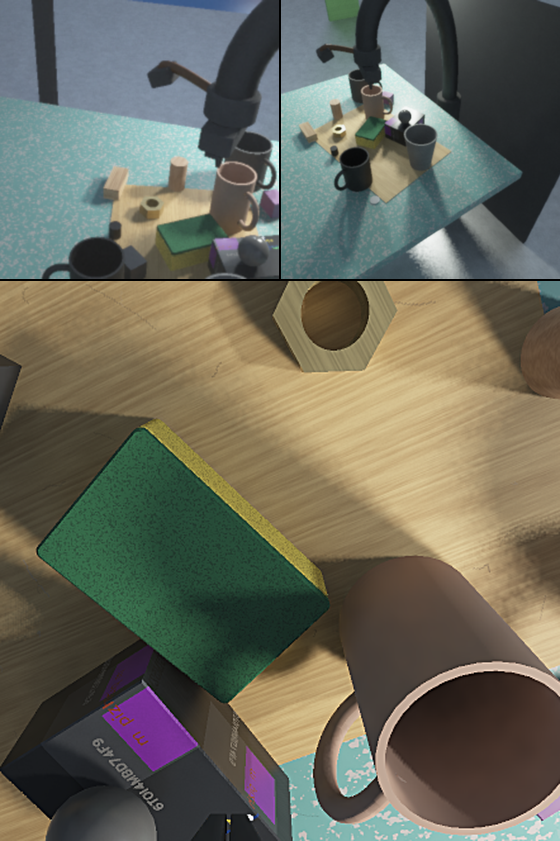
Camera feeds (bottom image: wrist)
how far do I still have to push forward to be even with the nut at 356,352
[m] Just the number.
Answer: 0.14
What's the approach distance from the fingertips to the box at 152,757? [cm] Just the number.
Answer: 10
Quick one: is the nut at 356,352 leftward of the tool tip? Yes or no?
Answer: No
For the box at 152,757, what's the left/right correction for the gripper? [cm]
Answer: left: 4
